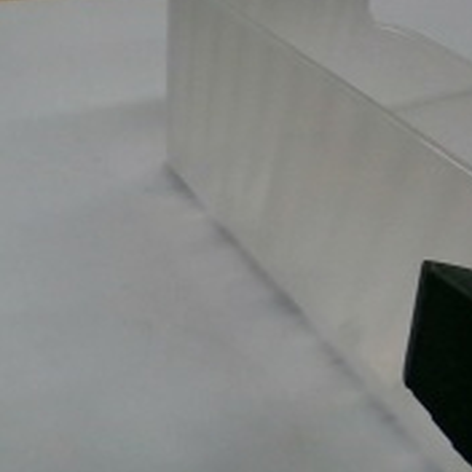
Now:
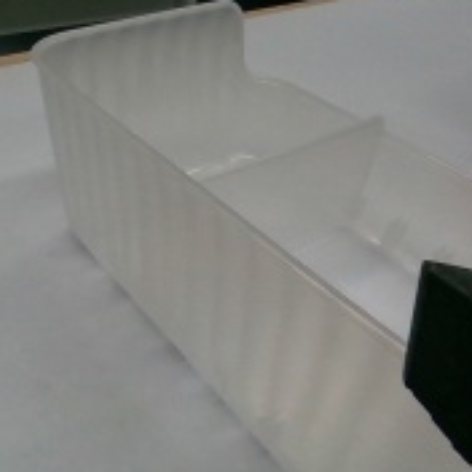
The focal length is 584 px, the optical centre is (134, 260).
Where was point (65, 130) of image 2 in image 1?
[192, 51]
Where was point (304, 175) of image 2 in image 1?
[441, 129]
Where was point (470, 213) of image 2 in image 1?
out of view
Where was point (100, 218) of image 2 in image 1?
[216, 153]
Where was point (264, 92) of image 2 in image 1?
[385, 39]
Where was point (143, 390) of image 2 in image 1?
[253, 340]
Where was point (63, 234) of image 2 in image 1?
[158, 170]
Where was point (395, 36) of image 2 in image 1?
out of view
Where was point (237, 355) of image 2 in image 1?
[383, 310]
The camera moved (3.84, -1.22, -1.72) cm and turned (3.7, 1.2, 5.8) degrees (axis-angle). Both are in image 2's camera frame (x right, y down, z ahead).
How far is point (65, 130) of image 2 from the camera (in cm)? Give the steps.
In image 1: (192, 51)
Lens distortion: small
Corrected for the turn = (192, 51) rotated by (-3.7, -1.2, -5.8) degrees = (160, 89)
Shift in x = 160 - 65 = 95 px
Pixels from centre = 160 - 134 = 26 px
Depth = (focal length * move right - pixels from centre * move ahead) / shift = (584 * 3.84 - 26 * (-1.72)) / 95 = (2242.56 - (-44.72)) / 95 = 2287.28 / 95 = 24.1 cm
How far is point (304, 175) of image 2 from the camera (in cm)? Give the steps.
In image 1: (441, 129)
Lens distortion: small
Corrected for the turn = (441, 129) rotated by (-3.7, -1.2, -5.8) degrees = (409, 140)
Shift in x = 409 - 304 = 105 px
Pixels from centre = 409 - 134 = 275 px
Depth = (focal length * move right - pixels from centre * move ahead) / shift = (584 * 3.84 - 275 * (-1.72)) / 105 = (2242.56 - (-473)) / 105 = 2715.56 / 105 = 25.9 cm
